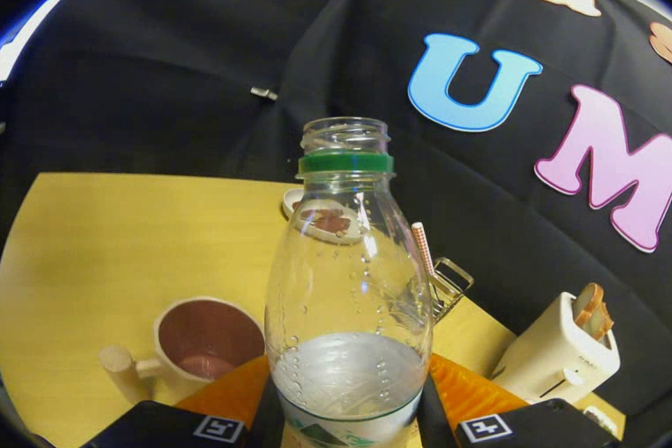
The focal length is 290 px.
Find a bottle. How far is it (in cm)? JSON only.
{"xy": [348, 318], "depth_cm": 8.5}
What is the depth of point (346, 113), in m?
0.825
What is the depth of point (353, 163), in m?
0.087
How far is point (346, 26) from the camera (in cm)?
80.2
